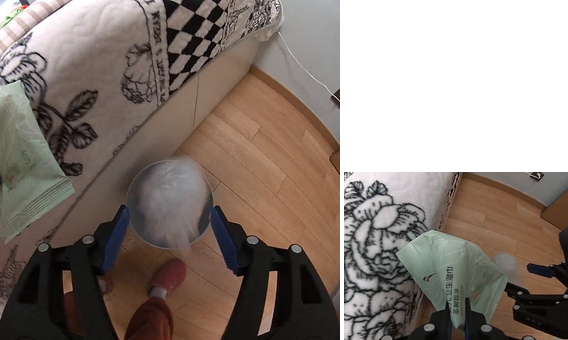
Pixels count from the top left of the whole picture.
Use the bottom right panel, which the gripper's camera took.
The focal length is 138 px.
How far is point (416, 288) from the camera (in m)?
0.166
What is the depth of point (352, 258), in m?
0.091
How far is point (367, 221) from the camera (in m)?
0.100
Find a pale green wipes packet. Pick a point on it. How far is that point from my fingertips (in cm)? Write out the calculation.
Where the fingertips would meet: pixel (457, 303), depth ≈ 13.1 cm
Pale green wipes packet: pixel (457, 276), depth ≈ 11.0 cm
Forward = object depth - fingertip depth = 11.0 - 13.1 = -2.1 cm
Right of the fingertips ≈ 0.0 cm
Down from the fingertips ≈ -2.7 cm
Total distance = √(forward² + right² + down²) = √((-2.1)² + 0.0² + (-2.7)²) = 3.4 cm
